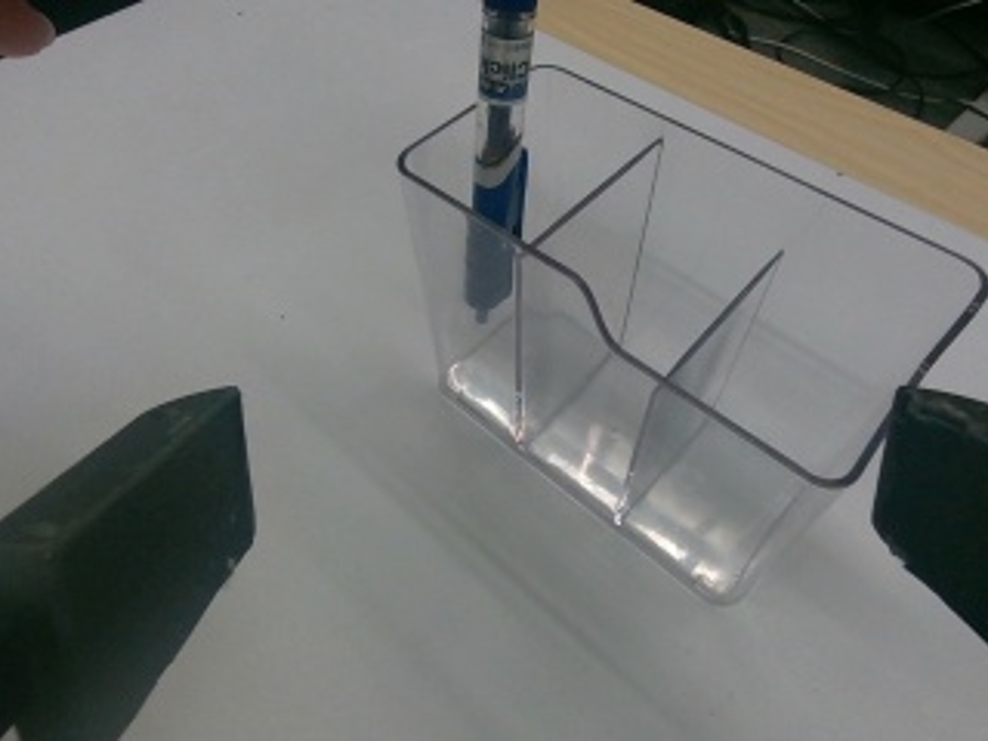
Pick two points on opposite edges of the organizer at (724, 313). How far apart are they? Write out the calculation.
Real size ≈ 11.5 cm
Edge pixels: (527, 459), (744, 155)
Apparent size = sqrt((744 - 527)^2 + (459 - 155)^2) = 374 px
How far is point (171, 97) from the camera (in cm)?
36.2
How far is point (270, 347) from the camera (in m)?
0.264
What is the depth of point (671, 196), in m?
0.189
